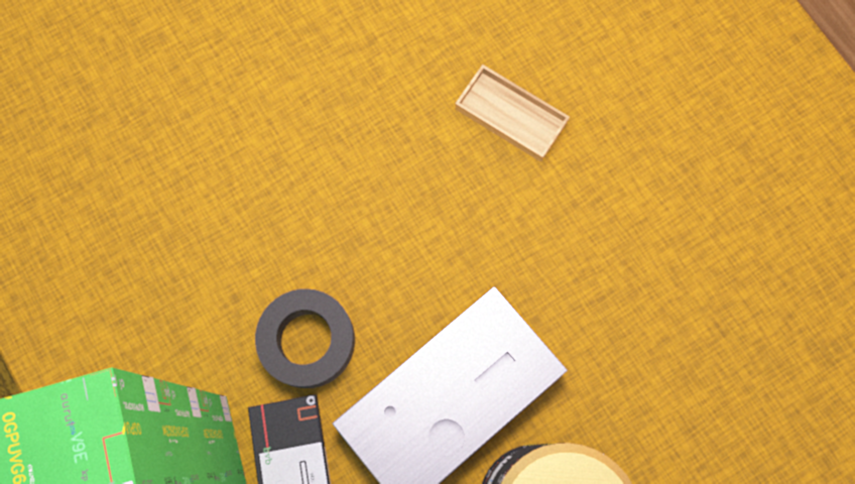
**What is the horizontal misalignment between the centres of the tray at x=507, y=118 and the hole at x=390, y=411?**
20 centimetres

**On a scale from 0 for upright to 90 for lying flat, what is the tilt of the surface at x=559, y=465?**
90°

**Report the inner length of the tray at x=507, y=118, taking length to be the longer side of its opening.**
6 centimetres

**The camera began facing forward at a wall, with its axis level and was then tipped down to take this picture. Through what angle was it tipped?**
76°

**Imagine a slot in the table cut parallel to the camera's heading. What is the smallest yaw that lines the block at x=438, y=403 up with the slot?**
50°

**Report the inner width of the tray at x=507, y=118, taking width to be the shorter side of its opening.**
3 centimetres

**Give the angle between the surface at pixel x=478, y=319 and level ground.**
0°

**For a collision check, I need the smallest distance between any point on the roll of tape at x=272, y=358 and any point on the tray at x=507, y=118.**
14 centimetres

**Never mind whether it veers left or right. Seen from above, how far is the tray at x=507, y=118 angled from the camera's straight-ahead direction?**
56°

